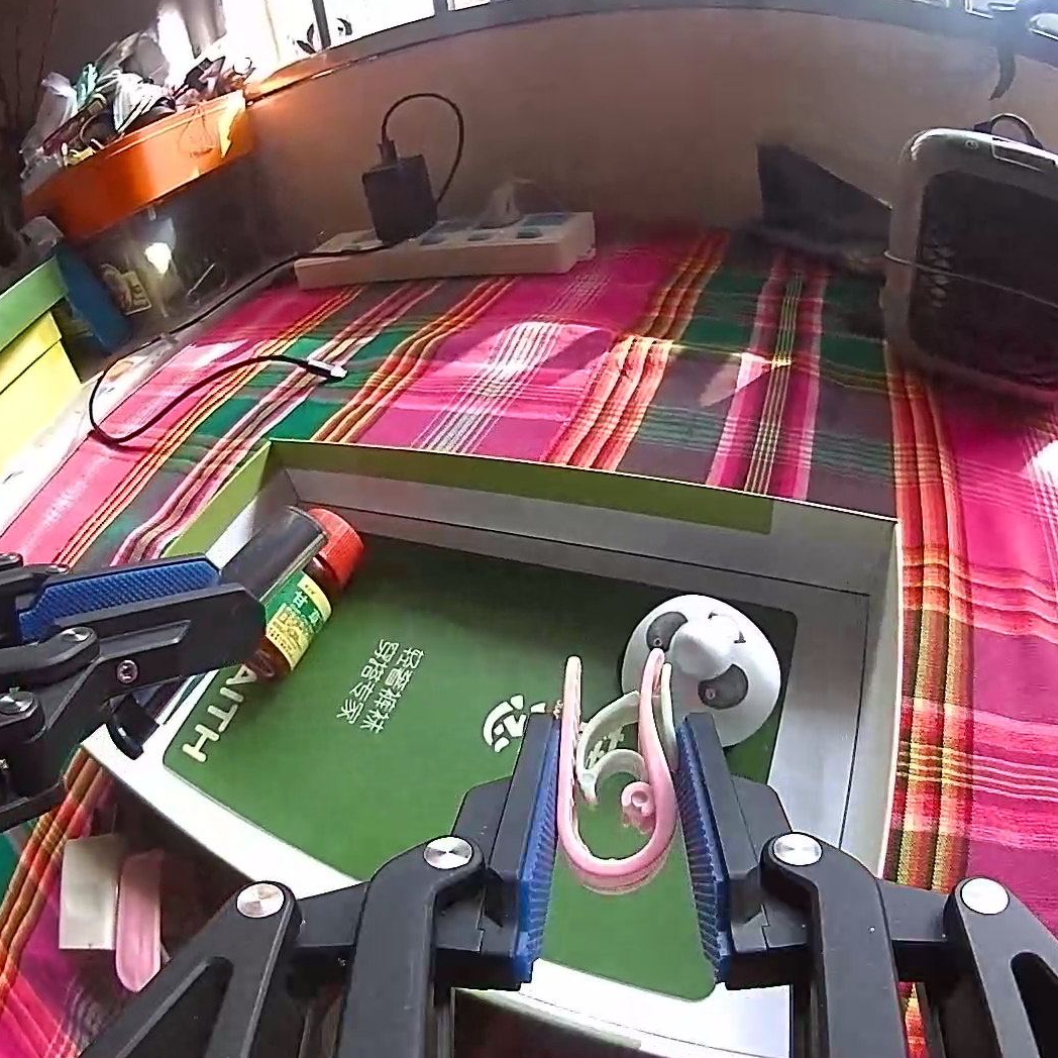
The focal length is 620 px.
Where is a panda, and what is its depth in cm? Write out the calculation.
Position in the image: (726, 667)
Edges: (637, 626), (776, 703)
Apparent size = sqrt((776 - 637)^2 + (703 - 626)^2) = 159 px
True size: about 4.4 cm
Depth = focal length * true size / apparent size = 620 * 4.4 / 159 = 17.2 cm
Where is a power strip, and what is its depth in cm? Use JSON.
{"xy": [541, 243], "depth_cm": 38.5}
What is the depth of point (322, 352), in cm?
35.7
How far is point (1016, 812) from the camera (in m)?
0.141
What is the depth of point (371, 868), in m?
0.147
